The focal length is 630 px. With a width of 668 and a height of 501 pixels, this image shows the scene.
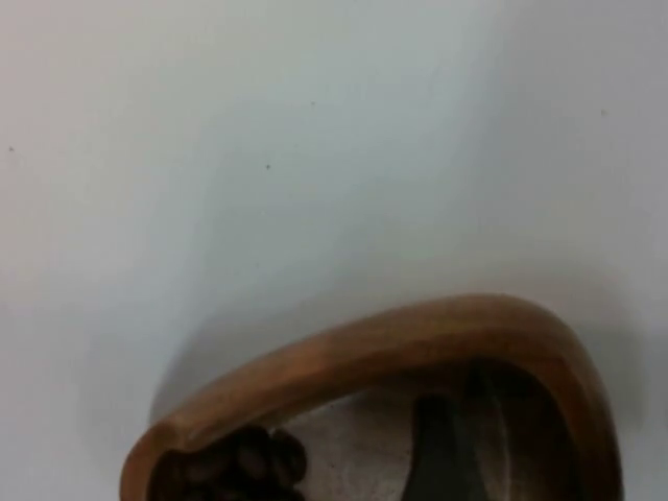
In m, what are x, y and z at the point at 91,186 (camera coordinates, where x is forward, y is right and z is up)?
(0.141, -0.053, 0.018)

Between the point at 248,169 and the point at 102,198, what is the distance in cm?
3.3

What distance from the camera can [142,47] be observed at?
0.137 metres

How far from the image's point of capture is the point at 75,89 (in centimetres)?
13.9

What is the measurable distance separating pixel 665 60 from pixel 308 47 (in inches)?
2.80

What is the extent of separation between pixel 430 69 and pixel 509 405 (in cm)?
7.2

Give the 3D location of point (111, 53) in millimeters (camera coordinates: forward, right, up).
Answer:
(138, -48, 46)

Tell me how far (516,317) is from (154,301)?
77 millimetres

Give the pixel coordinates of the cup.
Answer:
(364, 350)

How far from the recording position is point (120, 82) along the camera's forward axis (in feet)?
0.454

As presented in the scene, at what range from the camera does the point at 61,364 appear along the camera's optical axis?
14.4 cm

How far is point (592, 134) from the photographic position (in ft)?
0.422

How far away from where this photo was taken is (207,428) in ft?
0.434

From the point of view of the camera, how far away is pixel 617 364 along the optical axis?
0.131 m

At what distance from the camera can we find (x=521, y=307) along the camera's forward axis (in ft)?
0.431
